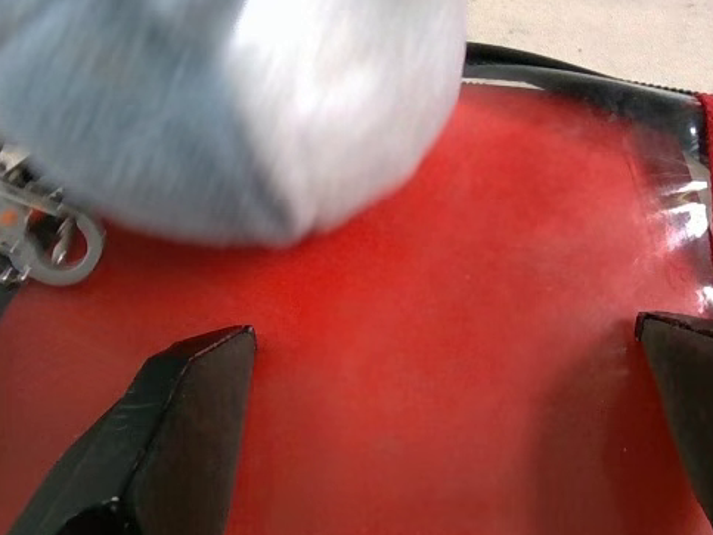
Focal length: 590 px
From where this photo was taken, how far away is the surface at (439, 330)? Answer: The surface at (439, 330) sits about 10.7 cm away.
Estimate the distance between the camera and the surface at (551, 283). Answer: Around 10.8 cm.
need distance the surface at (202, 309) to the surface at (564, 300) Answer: About 6.7 cm.
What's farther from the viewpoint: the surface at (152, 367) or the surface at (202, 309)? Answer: The more distant is the surface at (202, 309).
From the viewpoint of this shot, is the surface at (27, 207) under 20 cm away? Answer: yes
